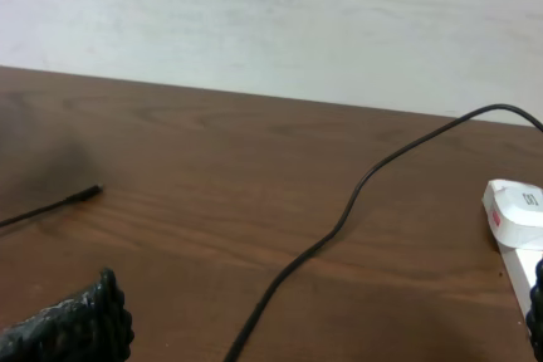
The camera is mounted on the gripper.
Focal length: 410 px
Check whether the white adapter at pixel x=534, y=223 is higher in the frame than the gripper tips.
yes
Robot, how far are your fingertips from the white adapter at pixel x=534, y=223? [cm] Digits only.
27.3
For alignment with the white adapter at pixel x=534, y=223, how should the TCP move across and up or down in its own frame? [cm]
right by 16.3, down by 10.0
